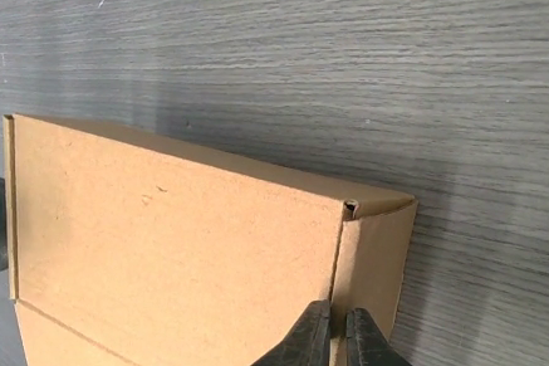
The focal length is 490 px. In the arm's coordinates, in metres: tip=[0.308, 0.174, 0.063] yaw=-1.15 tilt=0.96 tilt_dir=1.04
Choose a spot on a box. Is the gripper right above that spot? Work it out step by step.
Box: pixel (166, 258)
Spot straight below the gripper: (394, 296)
Gap right in the image: about -0.073 m
Gap up in the image: about 0.011 m
Image right, in the arm's axes = (cos(yaw), sin(yaw)) = (cos(-1.15), sin(-1.15)) = (0.408, -0.913)
Image up, in the arm's axes = (-sin(yaw), cos(yaw)) = (0.913, 0.408)
Move = gap right * image right + gap up * image up = -0.073 * (0.408, -0.913) + 0.011 * (0.913, 0.408) = (-0.020, 0.071) m
Target = tip + move = (0.308, 0.174) + (-0.020, 0.071) = (0.288, 0.245) m
Length of the move = sqrt((-0.020)^2 + 0.071^2) = 0.074 m
Lined up (within 0.02 m)? 0.074 >= 0.02, so no
